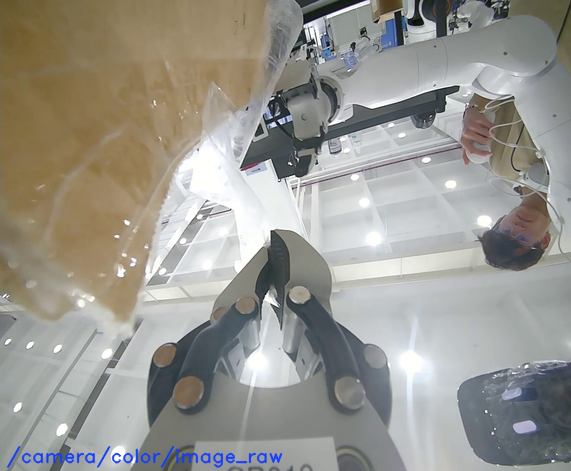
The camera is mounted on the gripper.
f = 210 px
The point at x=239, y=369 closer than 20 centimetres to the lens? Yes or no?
yes
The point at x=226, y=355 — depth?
7.2 centimetres
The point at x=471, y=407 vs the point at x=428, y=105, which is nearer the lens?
the point at x=471, y=407
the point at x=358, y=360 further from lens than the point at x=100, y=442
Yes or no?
no
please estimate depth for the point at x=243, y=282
9.6 centimetres
